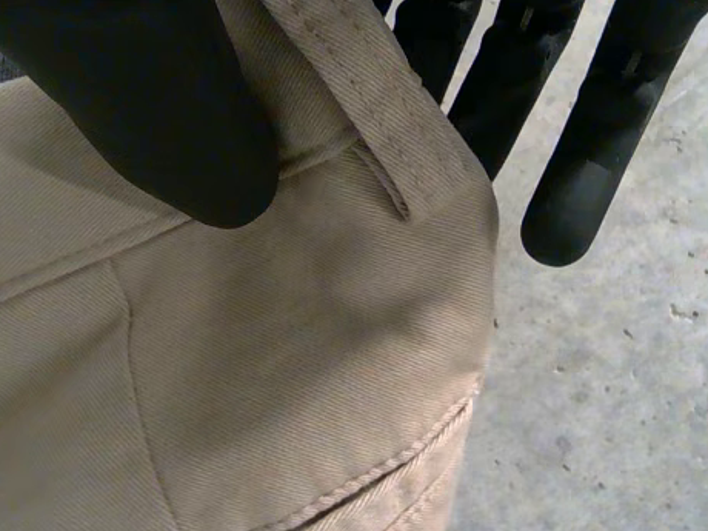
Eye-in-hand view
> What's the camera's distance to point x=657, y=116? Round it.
Approx. 62 cm
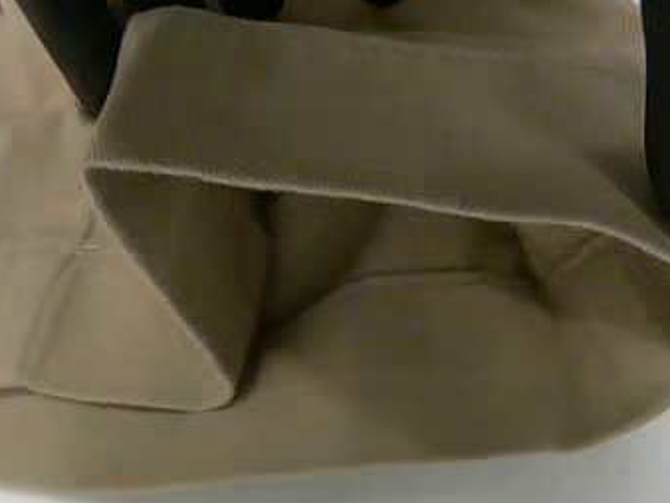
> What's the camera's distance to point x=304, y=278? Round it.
Approx. 19 cm
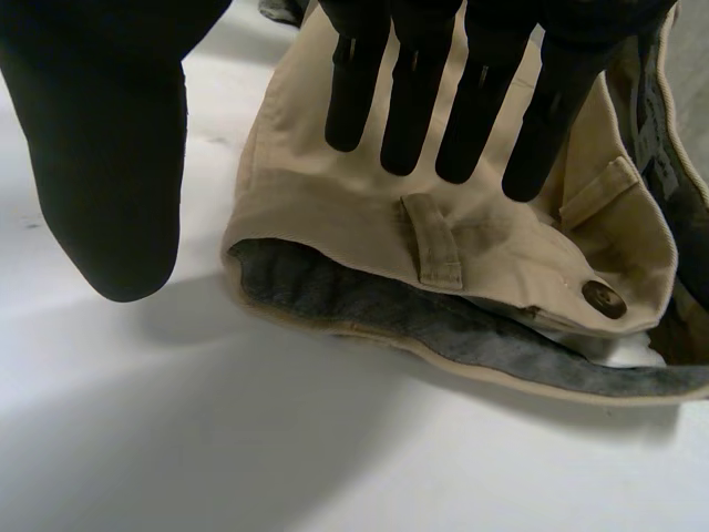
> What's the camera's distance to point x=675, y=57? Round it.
Approx. 61 cm
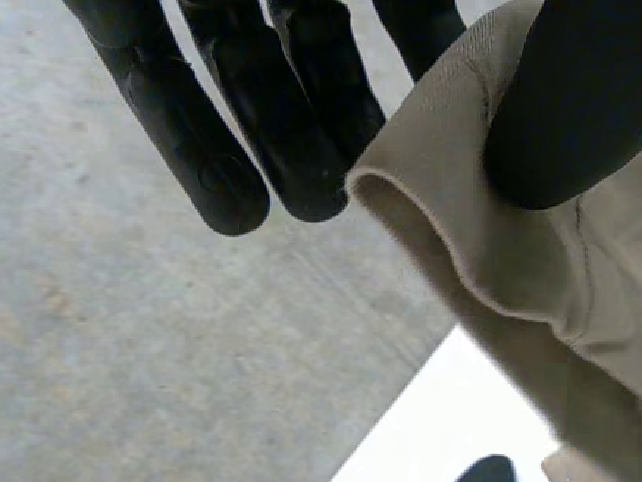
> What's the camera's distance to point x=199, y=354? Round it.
Approx. 73 cm
